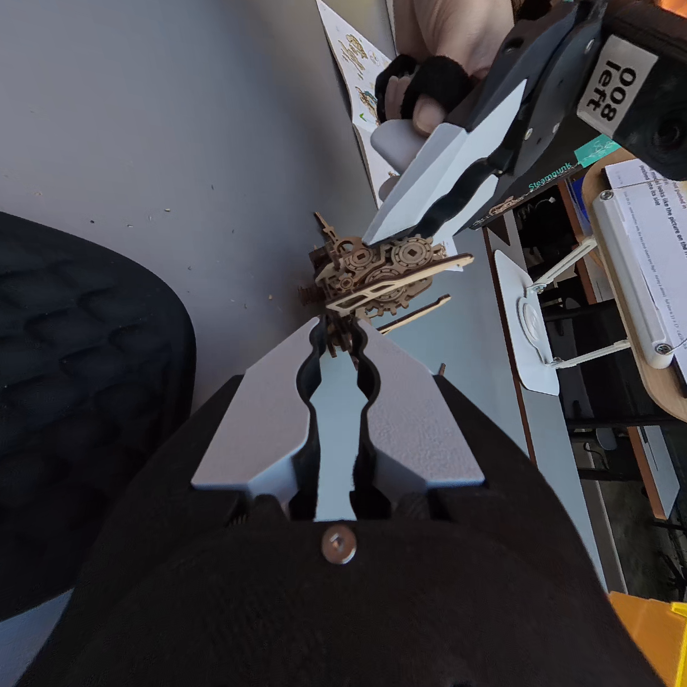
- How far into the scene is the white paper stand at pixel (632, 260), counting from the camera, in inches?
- Around 12.3 in.
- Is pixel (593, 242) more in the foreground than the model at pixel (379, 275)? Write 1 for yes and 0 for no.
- 0
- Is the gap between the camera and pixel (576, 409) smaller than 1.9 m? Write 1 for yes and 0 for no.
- 1
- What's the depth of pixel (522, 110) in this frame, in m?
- Around 0.149 m.
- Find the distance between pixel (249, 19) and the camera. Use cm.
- Around 22.9 cm.
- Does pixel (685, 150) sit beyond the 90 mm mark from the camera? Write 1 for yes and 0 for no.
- 1
